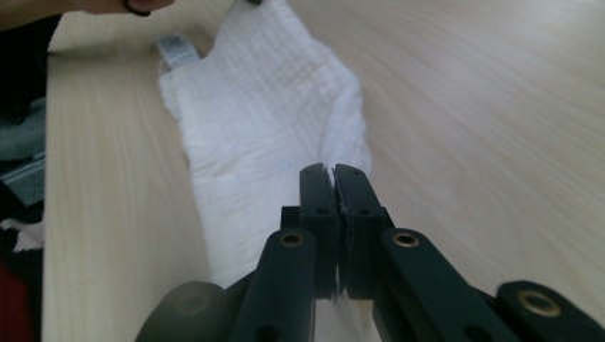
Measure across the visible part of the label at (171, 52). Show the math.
Real span: about 3.2 cm
Edges: (161, 57), (190, 44)
Apparent span = sqrt((190 - 161)^2 + (57 - 44)^2) = 32 px
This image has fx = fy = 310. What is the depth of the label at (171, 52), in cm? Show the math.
Distance = focal length * real span / apparent span = 310 * 3.2 / 32 = 31.0 cm
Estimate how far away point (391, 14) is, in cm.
33.4
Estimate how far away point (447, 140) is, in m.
0.22
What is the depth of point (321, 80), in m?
0.22
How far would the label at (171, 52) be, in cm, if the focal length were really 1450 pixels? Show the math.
Distance = focal length * real span / apparent span = 1450 * 3.2 / 32 = 145.0 cm
